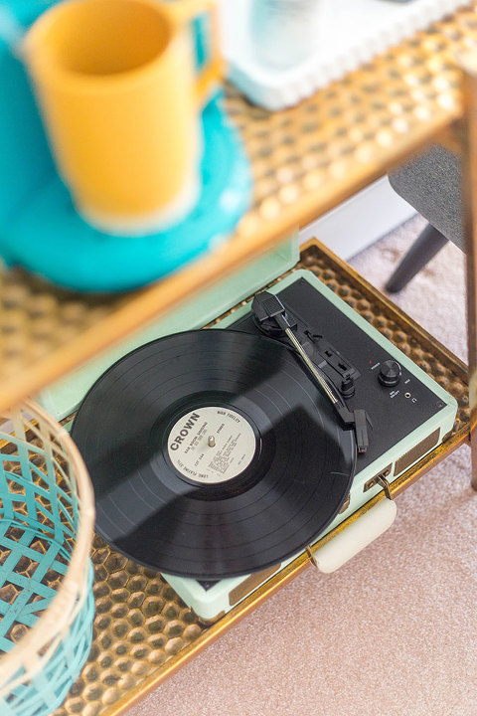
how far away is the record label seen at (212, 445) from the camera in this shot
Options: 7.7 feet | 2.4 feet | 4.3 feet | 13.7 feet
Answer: 4.3 feet
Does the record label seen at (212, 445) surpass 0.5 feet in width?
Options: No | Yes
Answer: No
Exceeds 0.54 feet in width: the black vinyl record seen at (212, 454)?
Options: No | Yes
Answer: Yes
